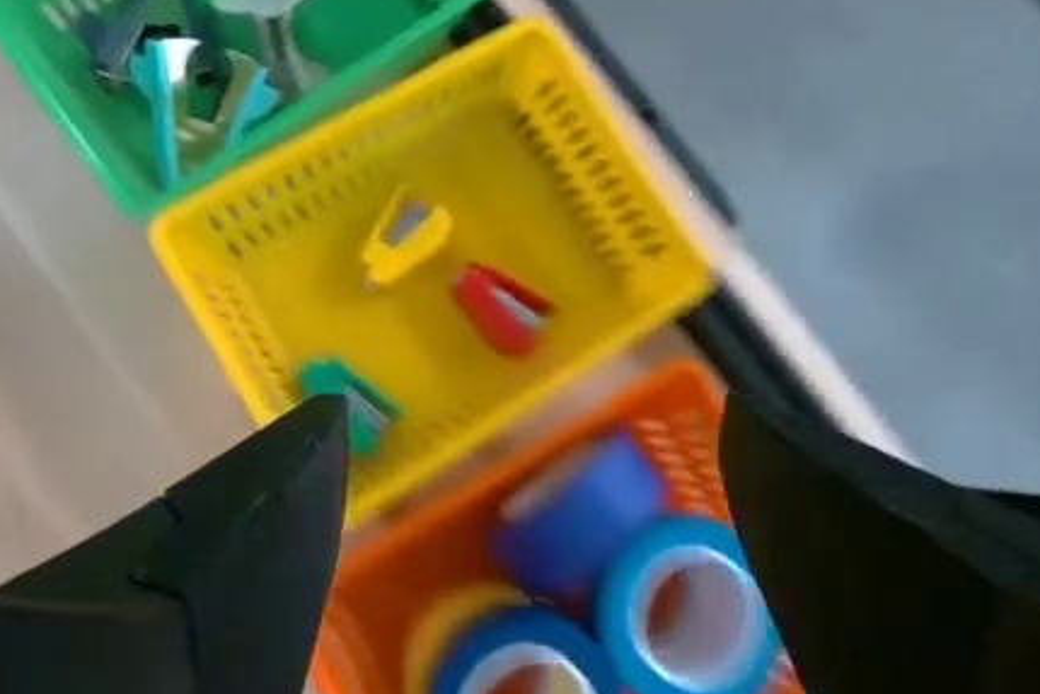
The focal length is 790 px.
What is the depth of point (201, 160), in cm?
29.1
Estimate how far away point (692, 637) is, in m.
0.249
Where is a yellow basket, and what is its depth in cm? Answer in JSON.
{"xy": [492, 134], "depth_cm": 31.9}
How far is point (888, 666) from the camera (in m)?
0.071
